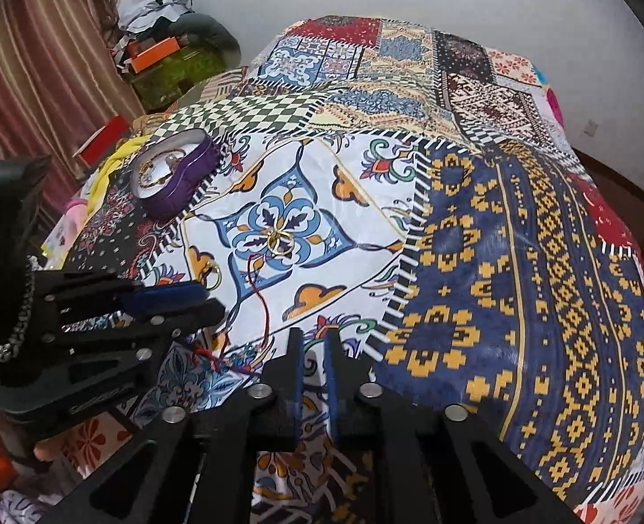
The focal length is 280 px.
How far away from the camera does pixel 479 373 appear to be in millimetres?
85

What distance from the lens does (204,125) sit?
30.3 cm

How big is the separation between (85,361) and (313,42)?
2.374 feet

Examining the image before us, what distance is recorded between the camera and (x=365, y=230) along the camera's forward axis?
0.19 meters

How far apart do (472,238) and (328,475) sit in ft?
0.47

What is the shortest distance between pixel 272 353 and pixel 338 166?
148 millimetres

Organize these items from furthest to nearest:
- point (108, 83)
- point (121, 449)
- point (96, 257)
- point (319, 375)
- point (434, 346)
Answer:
point (108, 83)
point (96, 257)
point (319, 375)
point (434, 346)
point (121, 449)

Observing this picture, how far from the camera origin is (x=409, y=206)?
0.621 ft

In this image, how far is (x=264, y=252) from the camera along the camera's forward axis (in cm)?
19.7

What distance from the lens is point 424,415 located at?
68 millimetres

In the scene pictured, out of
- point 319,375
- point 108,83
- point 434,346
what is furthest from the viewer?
point 108,83

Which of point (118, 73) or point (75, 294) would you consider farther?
point (118, 73)

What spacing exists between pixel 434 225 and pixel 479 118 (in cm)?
35.7

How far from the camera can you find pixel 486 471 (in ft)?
0.15

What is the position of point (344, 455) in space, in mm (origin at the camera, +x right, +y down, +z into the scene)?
(10, 79, 92)

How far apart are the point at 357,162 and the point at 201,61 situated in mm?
1676

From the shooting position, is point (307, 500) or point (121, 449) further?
point (307, 500)

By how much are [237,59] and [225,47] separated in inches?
4.94

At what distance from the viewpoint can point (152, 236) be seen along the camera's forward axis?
0.742 feet

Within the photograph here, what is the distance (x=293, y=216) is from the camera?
20.8cm

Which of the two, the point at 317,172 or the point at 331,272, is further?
the point at 317,172

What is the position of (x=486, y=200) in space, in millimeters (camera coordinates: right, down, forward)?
(107, -40, 154)

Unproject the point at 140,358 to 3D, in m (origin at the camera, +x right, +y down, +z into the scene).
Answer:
(-0.076, 0.040, 0.092)
